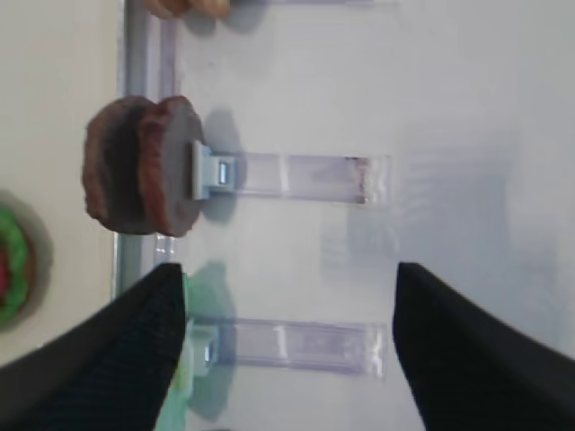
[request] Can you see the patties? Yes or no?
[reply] yes
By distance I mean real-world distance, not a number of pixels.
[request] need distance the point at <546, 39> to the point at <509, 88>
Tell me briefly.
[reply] Straight line: 0.042 meters.
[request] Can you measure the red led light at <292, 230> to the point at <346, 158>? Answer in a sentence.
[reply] I'd need a view that shows the red led light, and this one doesn't.
